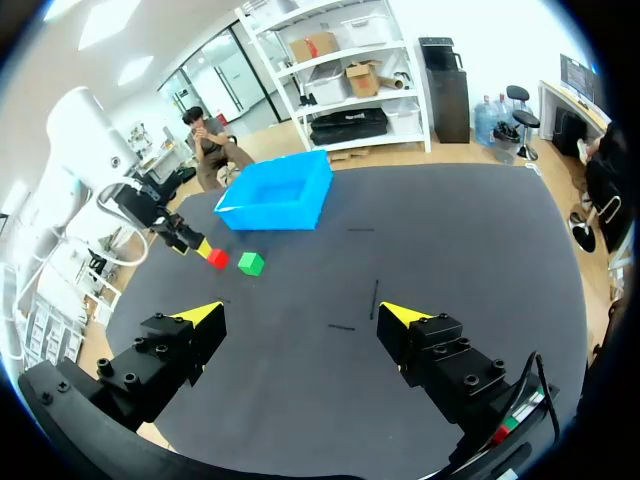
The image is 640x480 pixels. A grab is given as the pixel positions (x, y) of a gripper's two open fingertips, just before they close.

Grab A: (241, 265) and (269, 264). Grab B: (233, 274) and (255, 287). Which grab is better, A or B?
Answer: A

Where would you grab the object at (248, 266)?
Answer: [[238, 270], [263, 276]]

